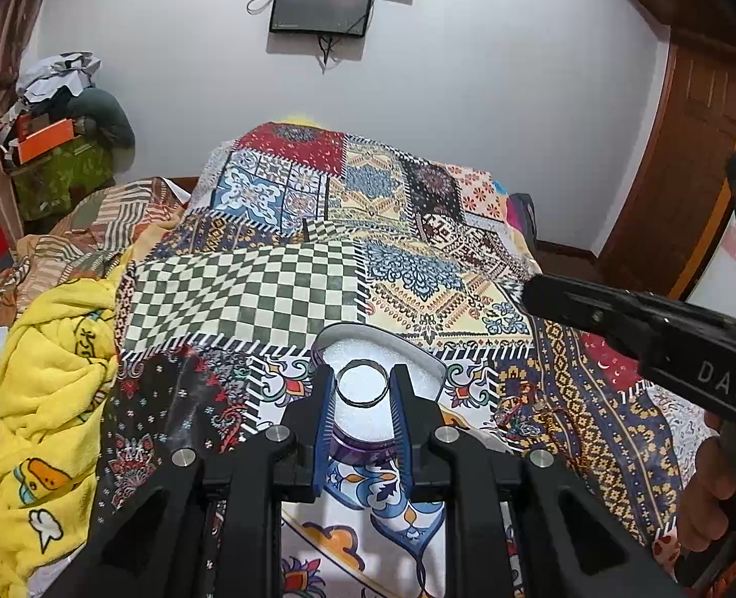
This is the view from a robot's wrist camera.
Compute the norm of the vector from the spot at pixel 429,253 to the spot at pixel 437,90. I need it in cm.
120.0 cm.
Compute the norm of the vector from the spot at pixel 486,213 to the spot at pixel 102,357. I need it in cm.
80.9 cm.
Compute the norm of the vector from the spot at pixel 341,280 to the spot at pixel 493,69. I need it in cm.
148.5 cm.
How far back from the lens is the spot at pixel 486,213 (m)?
0.714 m.
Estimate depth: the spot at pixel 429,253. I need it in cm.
42.3 cm.
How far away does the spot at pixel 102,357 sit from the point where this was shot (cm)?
27.4 cm.
